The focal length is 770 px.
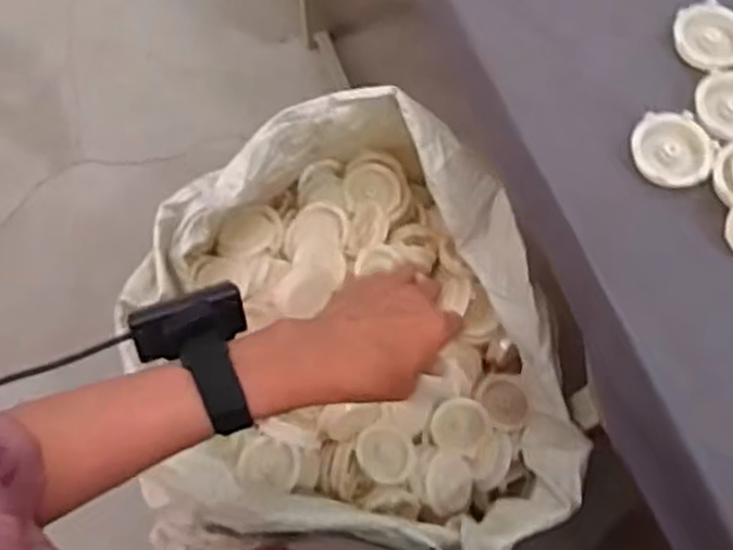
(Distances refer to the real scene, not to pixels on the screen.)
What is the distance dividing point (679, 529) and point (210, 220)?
17.06 inches

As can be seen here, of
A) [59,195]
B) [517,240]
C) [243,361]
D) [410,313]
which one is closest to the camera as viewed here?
[243,361]

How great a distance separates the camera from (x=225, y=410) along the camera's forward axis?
0.443 metres

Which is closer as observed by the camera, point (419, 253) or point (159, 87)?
point (419, 253)

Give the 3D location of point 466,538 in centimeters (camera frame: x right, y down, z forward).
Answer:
(8.1, 21.0, 63.9)

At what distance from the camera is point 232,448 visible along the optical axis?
710 millimetres

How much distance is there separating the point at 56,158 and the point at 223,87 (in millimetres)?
325

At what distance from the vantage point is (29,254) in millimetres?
1343

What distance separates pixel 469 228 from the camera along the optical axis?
722 millimetres

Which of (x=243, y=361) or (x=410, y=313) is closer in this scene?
(x=243, y=361)

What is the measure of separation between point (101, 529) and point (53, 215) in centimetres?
55.0

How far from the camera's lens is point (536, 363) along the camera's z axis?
0.683 m

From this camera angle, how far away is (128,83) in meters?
1.428

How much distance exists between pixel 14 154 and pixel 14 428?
1.099 m

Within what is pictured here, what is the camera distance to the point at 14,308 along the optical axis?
1328 mm

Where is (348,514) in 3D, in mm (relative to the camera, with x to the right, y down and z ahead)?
(-14, 192, 643)

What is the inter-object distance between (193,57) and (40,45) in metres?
0.289

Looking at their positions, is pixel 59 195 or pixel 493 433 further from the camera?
pixel 59 195

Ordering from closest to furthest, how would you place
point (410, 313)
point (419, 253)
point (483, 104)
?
1. point (410, 313)
2. point (483, 104)
3. point (419, 253)

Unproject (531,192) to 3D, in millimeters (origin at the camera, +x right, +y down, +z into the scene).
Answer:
(130, -66, 601)

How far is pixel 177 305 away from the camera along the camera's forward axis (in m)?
0.478

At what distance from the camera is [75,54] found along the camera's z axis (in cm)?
143.6

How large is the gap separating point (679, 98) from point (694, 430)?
25.1 centimetres
